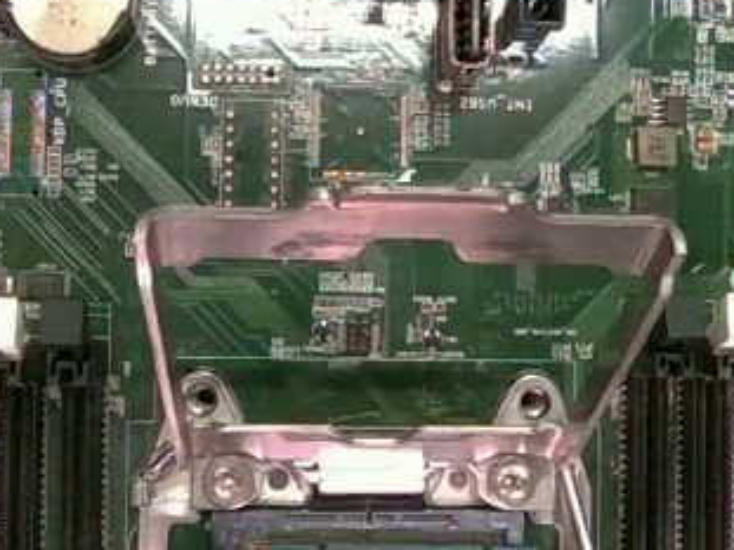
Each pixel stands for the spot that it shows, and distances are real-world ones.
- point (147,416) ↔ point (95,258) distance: 2.8 centimeters
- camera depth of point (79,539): 15.2 centimeters
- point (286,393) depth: 15.8 centimeters
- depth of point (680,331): 14.6 centimeters
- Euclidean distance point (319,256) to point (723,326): 6.6 centimeters
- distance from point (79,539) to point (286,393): 4.2 centimeters
